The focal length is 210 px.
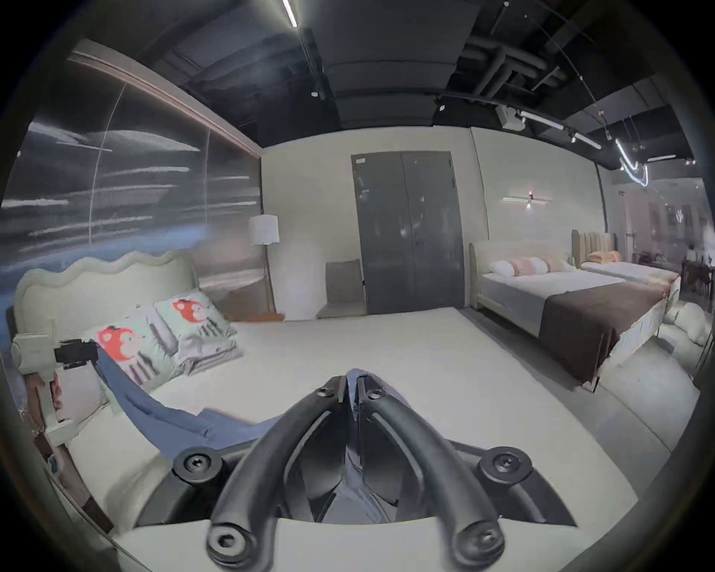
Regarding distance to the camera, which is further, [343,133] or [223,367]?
[343,133]

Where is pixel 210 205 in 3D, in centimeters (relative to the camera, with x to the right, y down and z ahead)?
(-150.2, -84.2, 172.9)

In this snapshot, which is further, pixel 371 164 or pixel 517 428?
pixel 371 164

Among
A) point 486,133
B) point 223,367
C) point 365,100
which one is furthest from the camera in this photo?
point 486,133

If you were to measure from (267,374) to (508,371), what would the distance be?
898 millimetres

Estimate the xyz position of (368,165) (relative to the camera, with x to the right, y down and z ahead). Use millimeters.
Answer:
(151, -1688, 2632)

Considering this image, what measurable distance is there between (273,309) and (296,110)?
3.171 metres

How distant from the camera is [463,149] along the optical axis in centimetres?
246.5

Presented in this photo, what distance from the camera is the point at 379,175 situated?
8.693 ft

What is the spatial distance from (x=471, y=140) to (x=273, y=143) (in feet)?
10.059

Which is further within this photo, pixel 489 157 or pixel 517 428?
pixel 489 157

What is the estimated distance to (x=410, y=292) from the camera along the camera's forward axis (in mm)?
2908

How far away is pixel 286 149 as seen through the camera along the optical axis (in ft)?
8.697

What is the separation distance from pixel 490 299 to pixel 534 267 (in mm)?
791

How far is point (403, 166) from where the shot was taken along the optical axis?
102.31 inches

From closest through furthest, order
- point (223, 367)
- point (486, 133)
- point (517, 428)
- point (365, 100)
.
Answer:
point (517, 428), point (223, 367), point (365, 100), point (486, 133)

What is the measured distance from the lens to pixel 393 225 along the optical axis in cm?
276.3

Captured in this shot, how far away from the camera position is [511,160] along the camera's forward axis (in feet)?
7.816

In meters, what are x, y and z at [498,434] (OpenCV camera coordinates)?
(0.332, 0.348, 0.347)

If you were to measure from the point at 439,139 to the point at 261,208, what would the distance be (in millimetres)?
2829

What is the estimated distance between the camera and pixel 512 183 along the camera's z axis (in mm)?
2455

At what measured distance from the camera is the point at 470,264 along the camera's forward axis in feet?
9.009

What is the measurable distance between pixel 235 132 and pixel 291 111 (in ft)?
3.804
